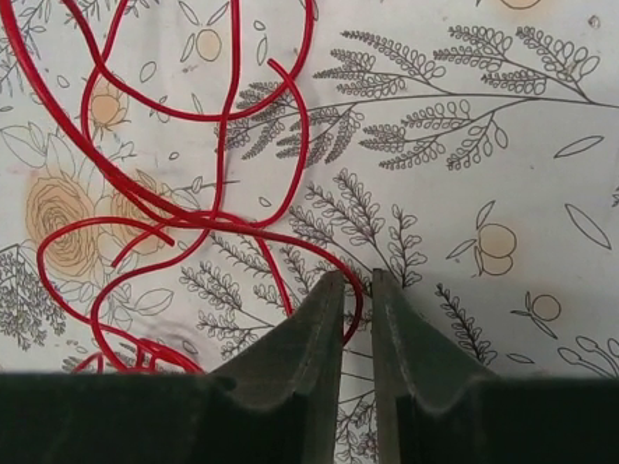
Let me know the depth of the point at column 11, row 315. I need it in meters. Depth: 0.245 meters.
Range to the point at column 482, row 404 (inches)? Depth: 1.5 inches.
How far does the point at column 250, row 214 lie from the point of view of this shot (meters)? It's 0.169 meters away.
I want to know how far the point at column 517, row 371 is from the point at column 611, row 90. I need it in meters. ~0.073 meters
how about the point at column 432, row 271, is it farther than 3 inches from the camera yes
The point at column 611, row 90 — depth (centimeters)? It's about 11.3 centimeters away.
